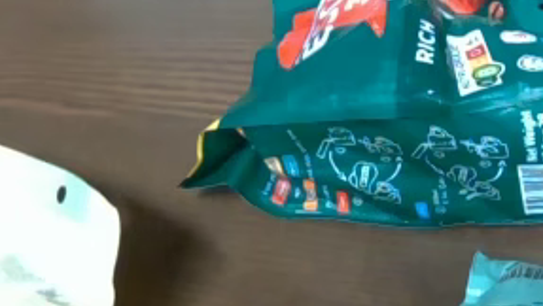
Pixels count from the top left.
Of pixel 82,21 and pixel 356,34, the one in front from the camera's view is pixel 356,34.
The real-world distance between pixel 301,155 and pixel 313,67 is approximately 3.9 cm.
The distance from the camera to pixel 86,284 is 24.2 cm.
